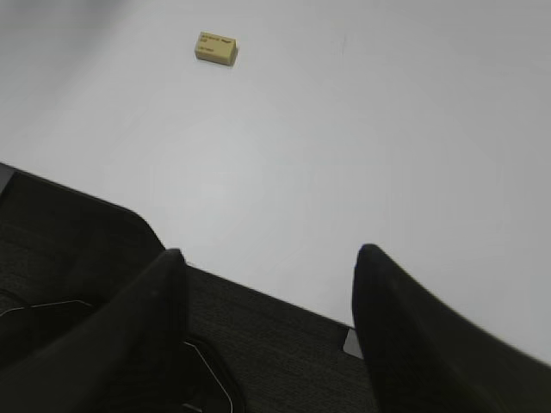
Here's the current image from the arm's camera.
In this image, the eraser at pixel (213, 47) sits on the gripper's left.
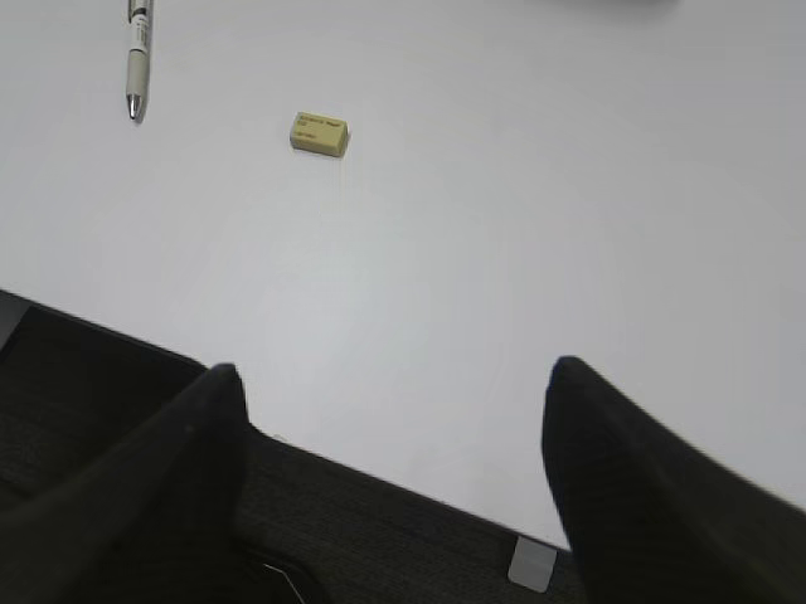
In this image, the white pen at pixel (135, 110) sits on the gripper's left.
